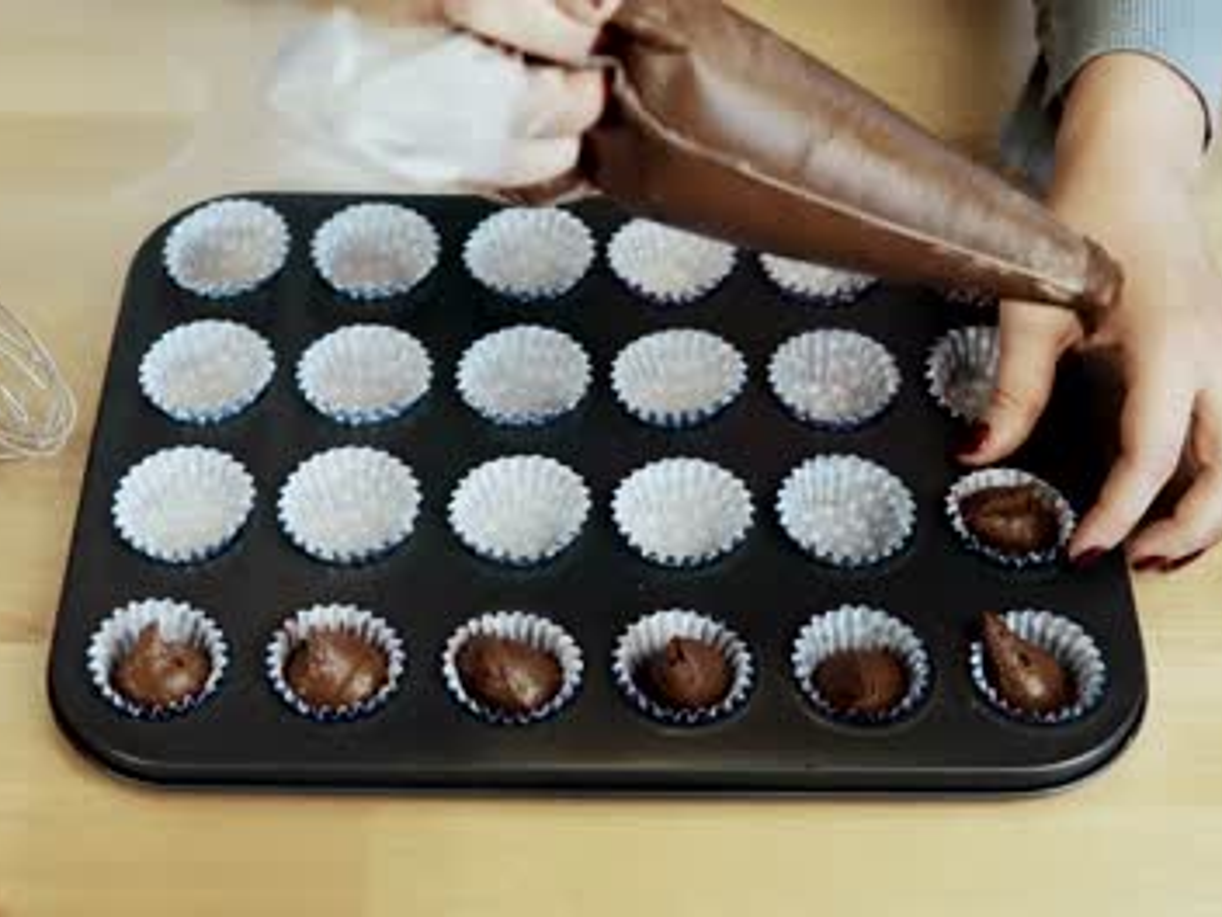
Does the filled cupcake liner at (171,630) measure less than 10 centimeters from side to side? -> Yes
Does the white baking cup at (529,637) measure less than 3.4 centimeters from side to side? -> No
Say the depth of the white baking cup at (529,637). -> 100.3 centimeters
The black muffin tin at (591,560): how long? -> 38.4 centimeters
